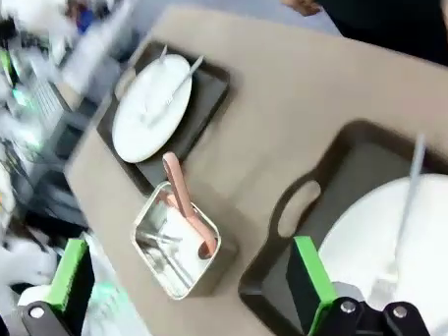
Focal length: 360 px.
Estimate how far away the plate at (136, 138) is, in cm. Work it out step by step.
True span ≈ 26.6 cm
Edge pixels: (121, 157), (183, 57)
Span in the image = √((183 - 121)² + (157 - 57)²) = 118 px
Depth = focal length · true span / span in the image = 360 · 26.6 / 118 = 81.2 cm
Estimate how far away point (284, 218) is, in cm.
47.6
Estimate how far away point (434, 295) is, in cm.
29.6
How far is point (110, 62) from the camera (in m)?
2.41
